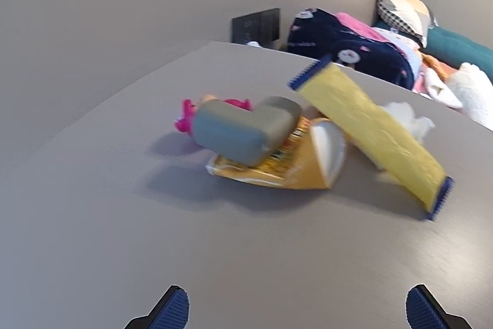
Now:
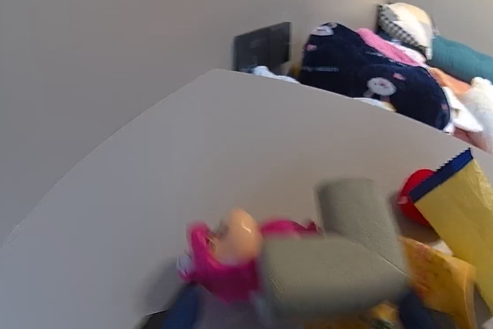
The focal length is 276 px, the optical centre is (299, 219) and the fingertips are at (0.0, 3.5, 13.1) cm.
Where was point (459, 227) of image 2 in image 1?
[334, 106]
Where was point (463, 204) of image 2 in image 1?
[332, 89]
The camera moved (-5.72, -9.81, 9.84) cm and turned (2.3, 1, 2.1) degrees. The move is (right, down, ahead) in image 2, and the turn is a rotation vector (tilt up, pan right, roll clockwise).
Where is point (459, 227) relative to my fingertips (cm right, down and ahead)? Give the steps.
Match in image 1: (334, 106)
Lens distortion: too large to triangulate
Depth: about 13.6 cm
Right of the camera: about 9.0 cm
Down from the camera: about 0.4 cm
Offset = (right, down, depth) - fingertips = (9.0, 0.4, 13.6) - (0.0, 3.5, 13.1) = (9.0, -3.1, 0.5) cm
Between the fingers? no
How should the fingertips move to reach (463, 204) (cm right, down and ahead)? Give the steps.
Match in image 1: (332, 89)
Lens distortion: too large to triangulate
Depth: about 13.2 cm
Right of the camera: about 9.1 cm
Down from the camera: about -0.8 cm
Offset = (right, down, depth) - fingertips = (9.1, -0.8, 13.2) - (0.0, 3.5, 13.1) = (9.1, -4.3, 0.1) cm
Between the fingers? no
